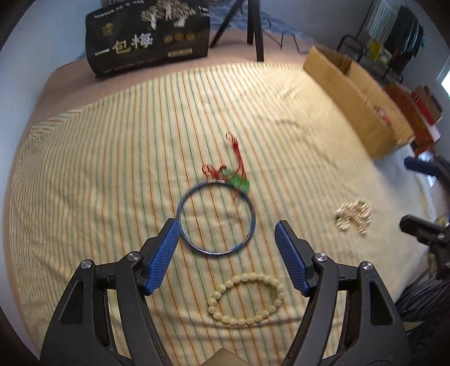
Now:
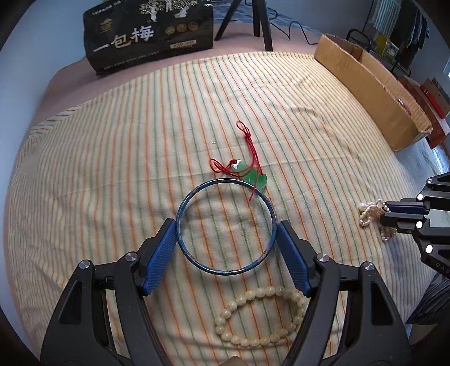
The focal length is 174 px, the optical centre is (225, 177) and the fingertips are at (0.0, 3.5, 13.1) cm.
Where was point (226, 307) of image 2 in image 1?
[217, 289]
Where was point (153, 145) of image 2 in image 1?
[153, 151]
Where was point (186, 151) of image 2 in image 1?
[182, 157]
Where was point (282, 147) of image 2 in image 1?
[265, 155]
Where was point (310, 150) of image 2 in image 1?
[290, 158]
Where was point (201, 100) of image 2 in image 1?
[196, 111]
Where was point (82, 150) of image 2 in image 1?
[87, 153]
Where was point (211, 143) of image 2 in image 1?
[204, 151]
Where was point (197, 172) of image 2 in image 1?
[192, 175]
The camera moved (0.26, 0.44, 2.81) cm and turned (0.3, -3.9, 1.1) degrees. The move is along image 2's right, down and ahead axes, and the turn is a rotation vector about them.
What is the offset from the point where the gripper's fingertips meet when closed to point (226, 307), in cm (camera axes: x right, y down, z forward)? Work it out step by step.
Same point in image 1: (217, 289)
Lens distortion: too large to triangulate
Estimated depth ≈ 9.8 cm
Right of the camera ≈ 0.1 cm
Down from the camera ≈ 9.2 cm
Offset = (right, down, depth) - fingertips = (0.1, 9.2, 9.8) - (0.0, 3.5, 13.1) = (0.1, 5.7, -3.3) cm
Would closing now pinch that exact spot? no
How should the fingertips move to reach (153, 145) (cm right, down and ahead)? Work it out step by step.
Same point in image 1: (153, 151)
Lens distortion: small
Without the rotation = (153, 151) rotated by (-0.3, 3.9, -1.1) degrees = (166, 154)
Parallax in x = 166 - 153 = 13 px
Pixels from centre = 166 - 225 = -59 px
Depth = (focal length × move right - pixels from centre × move ahead) / parallax = (174 × 0.26 - (-59) × 2.81) / 13 = (45.24 - (-165.79)) / 13 = 211.03 / 13 = 16.2 cm
Right of the camera ≈ -7.3 cm
Down from the camera ≈ -3.3 cm
Offset = (right, down, depth) - fingertips = (-7.3, -3.3, 16.2) - (0.0, 3.5, 13.1) = (-7.3, -6.8, 3.1) cm
Would closing now pinch that exact spot? no
